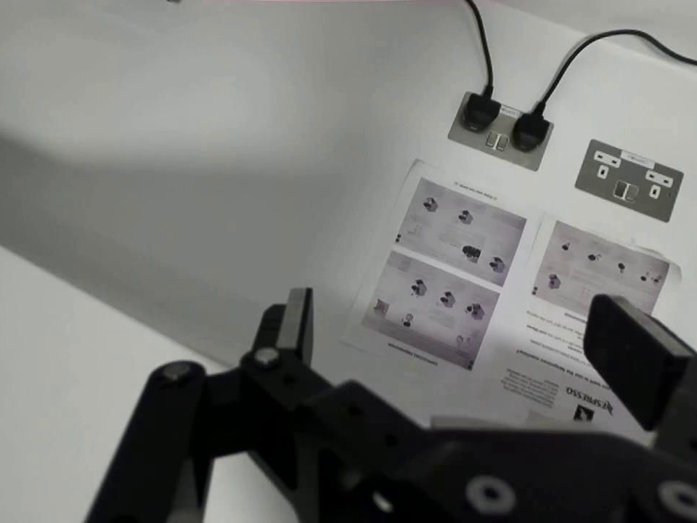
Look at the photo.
Q: What depth does the camera see the point at (261, 178) at?
Options: 44.0 cm | 75.0 cm
A: 75.0 cm
Q: Depth reading at the point at (380, 126)?
Options: 134.5 cm | 77.0 cm | 235.0 cm
A: 77.0 cm
Q: How much farther from the viewer is the point at (314, 288) than the point at (62, 489)?
Options: 34.2 cm | 66.9 cm
A: 34.2 cm
Q: Tell me the distance from the viewpoint to the point at (652, 233).
Options: 113.0 cm | 49.9 cm | 170.0 cm | 75.1 cm
A: 75.1 cm
Q: what depth is the point at (156, 294) at
Options: 40.8 cm | 71.7 cm | 126.1 cm | 221.7 cm
A: 71.7 cm
Q: How far is the point at (642, 131) from me, looking through this camera?
Options: 77.7 cm | 130.3 cm | 27.6 cm | 46.4 cm
A: 77.7 cm
Q: Estimate the true distance between the point at (652, 233) and the point at (261, 178).
Options: 28.5 cm | 121.4 cm | 58.8 cm | 13.8 cm
A: 58.8 cm
